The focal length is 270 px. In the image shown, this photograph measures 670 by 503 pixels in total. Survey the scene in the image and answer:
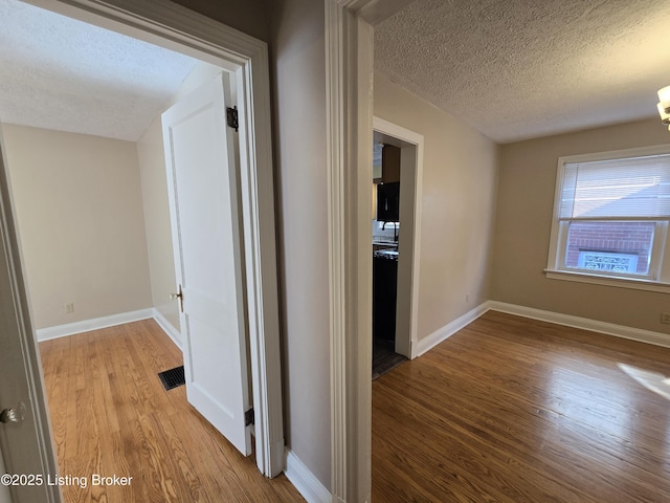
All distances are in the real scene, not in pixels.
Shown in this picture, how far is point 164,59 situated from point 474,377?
3.44 m

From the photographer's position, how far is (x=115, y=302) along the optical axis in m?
3.57

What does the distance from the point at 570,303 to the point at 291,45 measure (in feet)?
13.9

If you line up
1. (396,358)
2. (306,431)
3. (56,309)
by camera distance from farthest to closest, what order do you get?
(56,309), (396,358), (306,431)

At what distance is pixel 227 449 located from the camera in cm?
164

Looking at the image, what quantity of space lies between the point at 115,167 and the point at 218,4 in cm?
332

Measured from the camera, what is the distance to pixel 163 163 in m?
2.67

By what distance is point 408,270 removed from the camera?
2.53 meters

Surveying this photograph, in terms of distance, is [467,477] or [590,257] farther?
[590,257]

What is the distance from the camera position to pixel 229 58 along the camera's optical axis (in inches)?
44.6

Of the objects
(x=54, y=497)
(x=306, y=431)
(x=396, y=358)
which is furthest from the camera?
(x=396, y=358)

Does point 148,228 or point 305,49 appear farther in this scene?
point 148,228

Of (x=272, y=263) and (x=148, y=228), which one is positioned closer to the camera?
(x=272, y=263)

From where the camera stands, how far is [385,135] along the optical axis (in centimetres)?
211

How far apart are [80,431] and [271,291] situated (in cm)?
174

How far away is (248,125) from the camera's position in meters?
1.22

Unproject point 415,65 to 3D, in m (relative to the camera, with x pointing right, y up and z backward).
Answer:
(0.55, 1.28, -1.86)

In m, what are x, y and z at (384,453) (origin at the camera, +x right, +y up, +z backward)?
(0.30, -1.22, -1.64)

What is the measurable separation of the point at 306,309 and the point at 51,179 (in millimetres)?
3751

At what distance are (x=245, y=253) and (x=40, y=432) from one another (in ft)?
2.90

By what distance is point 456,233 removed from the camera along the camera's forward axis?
3100 mm

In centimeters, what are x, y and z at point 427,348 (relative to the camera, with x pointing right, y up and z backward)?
(98, -102, -285)

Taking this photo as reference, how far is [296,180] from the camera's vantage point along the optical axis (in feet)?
3.94
